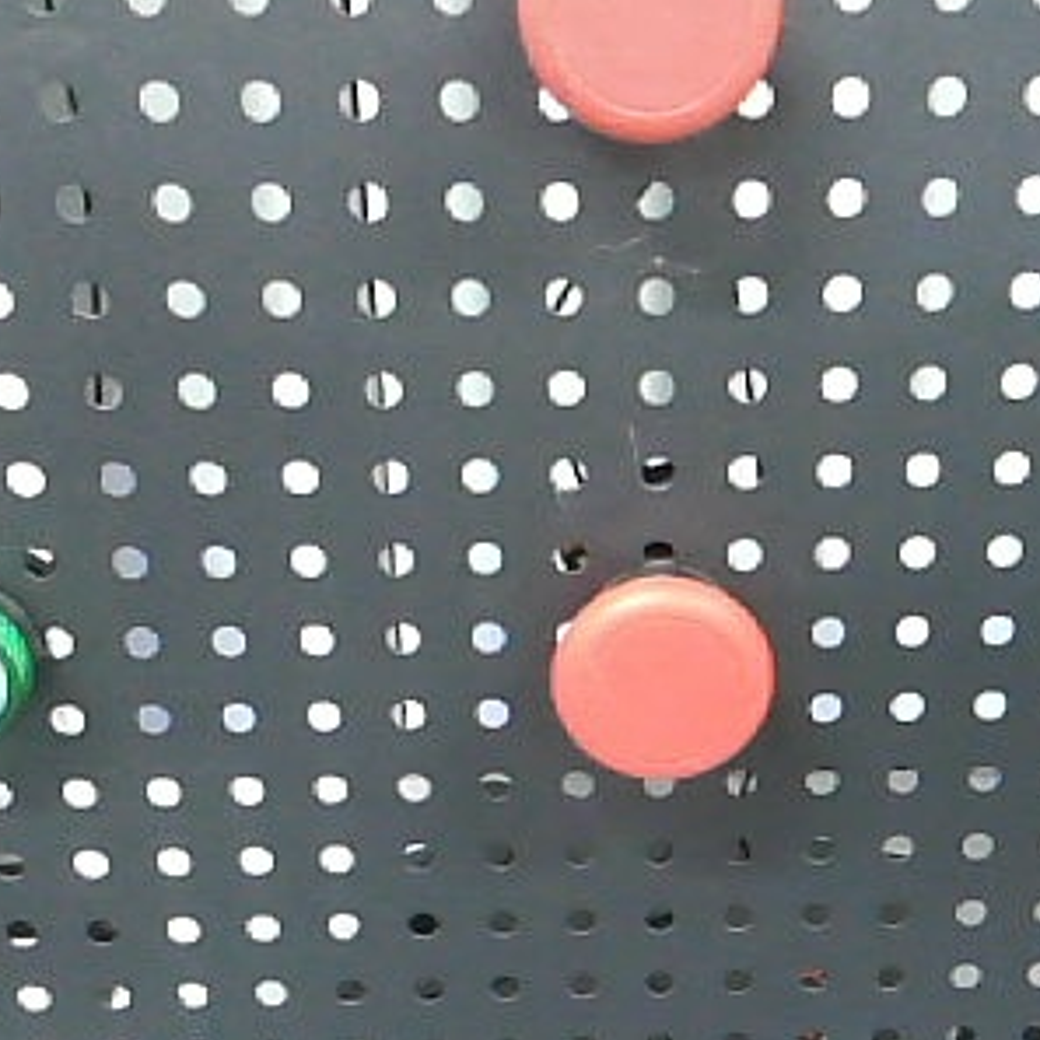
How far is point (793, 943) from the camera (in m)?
0.350
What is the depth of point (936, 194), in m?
0.286
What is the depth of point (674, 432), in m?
0.302
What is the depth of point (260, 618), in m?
0.315
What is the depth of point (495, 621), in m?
0.318
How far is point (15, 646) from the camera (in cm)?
30.4
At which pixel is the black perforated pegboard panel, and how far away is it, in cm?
(393, 716), 32.5 cm
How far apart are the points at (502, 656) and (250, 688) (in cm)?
4.7
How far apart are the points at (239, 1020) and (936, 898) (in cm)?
14.5
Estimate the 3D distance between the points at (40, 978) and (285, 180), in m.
0.169
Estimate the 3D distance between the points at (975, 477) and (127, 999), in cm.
19.8
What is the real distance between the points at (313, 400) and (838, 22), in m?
0.107
